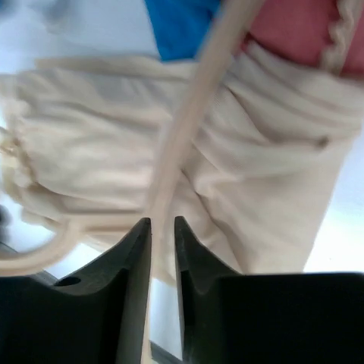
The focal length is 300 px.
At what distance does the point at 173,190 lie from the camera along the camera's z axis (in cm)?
26.7

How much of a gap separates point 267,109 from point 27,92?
0.808 feet

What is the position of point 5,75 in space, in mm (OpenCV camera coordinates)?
(-226, -136, 373)

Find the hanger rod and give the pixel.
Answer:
(191, 129)

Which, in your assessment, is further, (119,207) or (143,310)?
(119,207)

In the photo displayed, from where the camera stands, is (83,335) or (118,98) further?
(118,98)

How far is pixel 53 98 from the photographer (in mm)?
313

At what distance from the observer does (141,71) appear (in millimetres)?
282

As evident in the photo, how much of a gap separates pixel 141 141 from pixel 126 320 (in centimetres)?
22.6

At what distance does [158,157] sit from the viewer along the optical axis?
0.273 metres

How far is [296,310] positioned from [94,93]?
0.308 m

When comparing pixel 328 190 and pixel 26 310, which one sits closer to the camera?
pixel 26 310

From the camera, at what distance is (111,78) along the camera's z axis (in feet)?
0.965

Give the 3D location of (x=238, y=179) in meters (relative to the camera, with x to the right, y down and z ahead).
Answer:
(0.044, -0.002, 0.236)

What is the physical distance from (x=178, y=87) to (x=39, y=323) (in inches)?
9.93

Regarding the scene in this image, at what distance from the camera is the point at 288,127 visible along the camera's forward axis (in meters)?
0.219

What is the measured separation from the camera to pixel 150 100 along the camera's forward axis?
0.279m

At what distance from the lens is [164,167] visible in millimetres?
264
